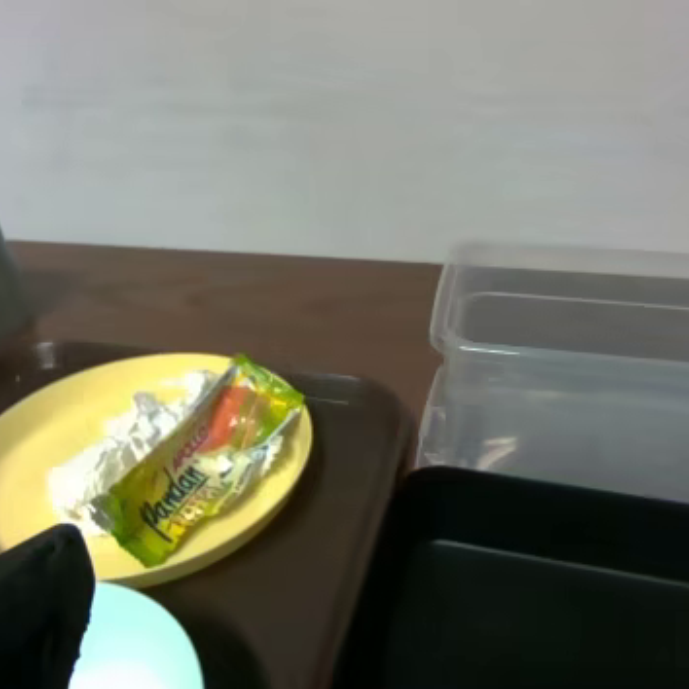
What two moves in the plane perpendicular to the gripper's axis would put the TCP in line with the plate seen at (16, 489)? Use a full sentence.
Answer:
The in-plane displacement from the gripper axis to the plate seen at (16, 489) amounts to 200 millimetres to the left and 137 millimetres down.
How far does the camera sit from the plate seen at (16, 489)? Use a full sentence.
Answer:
In this image, the depth of the plate seen at (16, 489) is roughly 334 millimetres.
